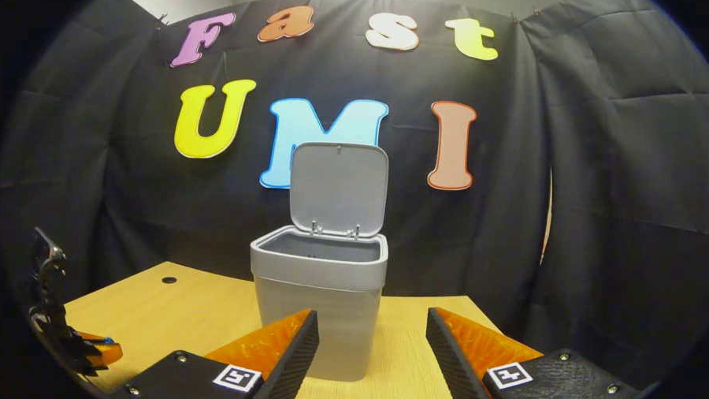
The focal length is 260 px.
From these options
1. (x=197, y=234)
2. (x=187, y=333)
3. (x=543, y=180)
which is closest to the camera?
(x=187, y=333)

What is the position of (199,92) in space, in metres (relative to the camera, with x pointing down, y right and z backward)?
(-0.435, -0.564, -0.696)

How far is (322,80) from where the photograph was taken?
70.0 centimetres

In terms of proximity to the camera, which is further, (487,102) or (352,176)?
(487,102)

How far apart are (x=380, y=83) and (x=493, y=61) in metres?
0.458

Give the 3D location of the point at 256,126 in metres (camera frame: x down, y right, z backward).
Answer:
(-0.256, -0.307, -0.706)

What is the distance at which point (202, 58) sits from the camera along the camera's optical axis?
69.8 cm

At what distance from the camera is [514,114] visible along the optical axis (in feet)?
2.263

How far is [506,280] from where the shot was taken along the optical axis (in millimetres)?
727

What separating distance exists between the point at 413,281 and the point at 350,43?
0.934 meters

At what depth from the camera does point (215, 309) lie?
1.747ft

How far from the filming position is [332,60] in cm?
69.8

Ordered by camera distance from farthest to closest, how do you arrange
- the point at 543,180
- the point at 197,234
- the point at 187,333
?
1. the point at 197,234
2. the point at 543,180
3. the point at 187,333

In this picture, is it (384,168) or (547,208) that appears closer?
(384,168)

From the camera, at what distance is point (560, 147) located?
59.8 centimetres

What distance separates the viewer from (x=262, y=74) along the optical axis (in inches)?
27.66

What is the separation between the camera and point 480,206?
739 mm

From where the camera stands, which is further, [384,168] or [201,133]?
[201,133]

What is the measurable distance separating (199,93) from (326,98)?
482mm

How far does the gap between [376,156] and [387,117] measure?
0.977ft

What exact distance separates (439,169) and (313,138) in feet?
1.271

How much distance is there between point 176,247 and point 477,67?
132.3 centimetres

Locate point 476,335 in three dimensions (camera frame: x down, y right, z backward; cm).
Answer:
(7.6, 6.0, -9.6)
